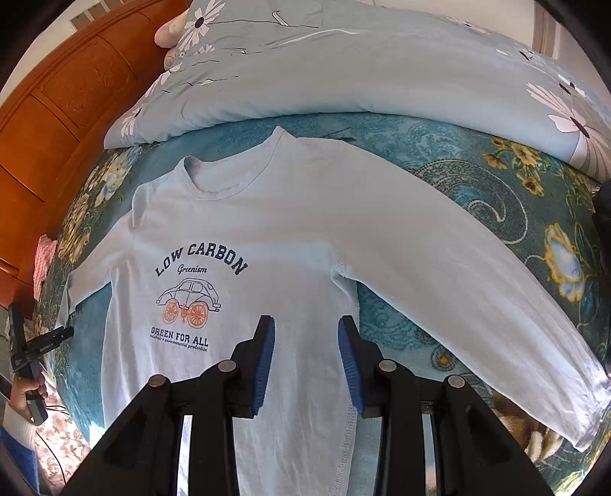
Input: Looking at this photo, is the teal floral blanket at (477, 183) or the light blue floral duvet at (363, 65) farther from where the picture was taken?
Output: The light blue floral duvet
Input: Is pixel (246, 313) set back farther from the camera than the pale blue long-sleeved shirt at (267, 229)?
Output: Nope
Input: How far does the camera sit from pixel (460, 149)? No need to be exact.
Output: 204 millimetres
